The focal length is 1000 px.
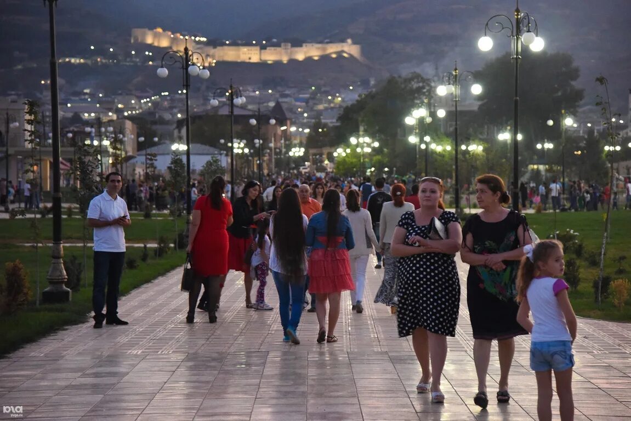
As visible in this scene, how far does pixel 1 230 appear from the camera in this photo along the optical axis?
103 feet

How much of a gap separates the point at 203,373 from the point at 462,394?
2263 millimetres

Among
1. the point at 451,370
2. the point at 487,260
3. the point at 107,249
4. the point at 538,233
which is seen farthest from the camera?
the point at 538,233

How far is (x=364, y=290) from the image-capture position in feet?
51.4

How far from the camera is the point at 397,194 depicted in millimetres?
13750

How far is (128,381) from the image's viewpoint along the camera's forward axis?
26.9ft

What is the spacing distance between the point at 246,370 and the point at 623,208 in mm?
40749

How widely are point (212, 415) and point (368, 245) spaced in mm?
6752

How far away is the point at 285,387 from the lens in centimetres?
790

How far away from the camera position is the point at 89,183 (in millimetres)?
17484

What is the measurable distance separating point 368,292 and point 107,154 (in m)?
57.2

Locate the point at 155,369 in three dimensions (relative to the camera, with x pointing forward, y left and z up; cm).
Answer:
(873, 140, -139)

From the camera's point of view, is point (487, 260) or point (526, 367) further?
point (526, 367)

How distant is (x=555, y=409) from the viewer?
23.6 feet

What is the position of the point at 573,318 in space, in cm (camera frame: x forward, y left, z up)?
(598, -154, -64)

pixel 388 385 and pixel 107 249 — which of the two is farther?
pixel 107 249

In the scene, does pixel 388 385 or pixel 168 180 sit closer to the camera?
pixel 388 385

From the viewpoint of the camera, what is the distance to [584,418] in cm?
682

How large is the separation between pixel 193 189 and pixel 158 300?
25329 mm

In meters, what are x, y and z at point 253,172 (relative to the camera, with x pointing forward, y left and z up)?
(78.56, 4.88, 3.00)

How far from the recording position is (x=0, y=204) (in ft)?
162

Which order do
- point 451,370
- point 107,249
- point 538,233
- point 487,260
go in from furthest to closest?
point 538,233
point 107,249
point 451,370
point 487,260

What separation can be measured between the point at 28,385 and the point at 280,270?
126 inches
